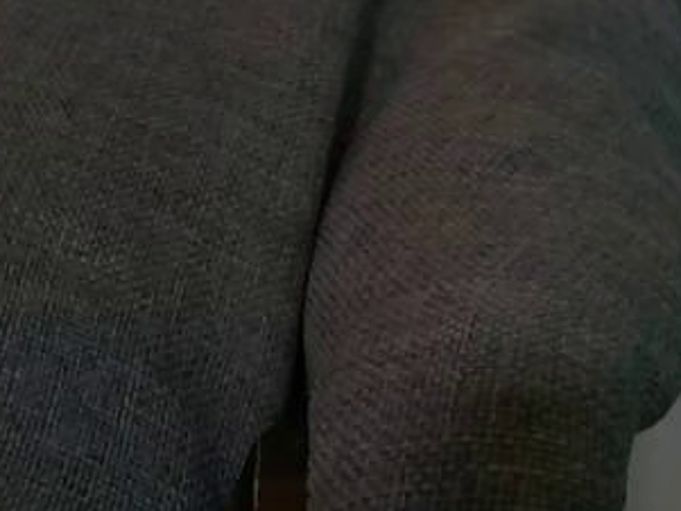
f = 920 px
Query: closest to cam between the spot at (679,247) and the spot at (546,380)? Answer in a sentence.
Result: The spot at (546,380) is nearer the lens.
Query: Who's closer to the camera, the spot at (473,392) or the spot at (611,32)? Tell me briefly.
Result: Closer: the spot at (473,392)
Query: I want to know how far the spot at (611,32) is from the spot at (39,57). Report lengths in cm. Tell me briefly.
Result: Close to 8.3 cm.
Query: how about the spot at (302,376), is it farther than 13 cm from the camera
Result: No
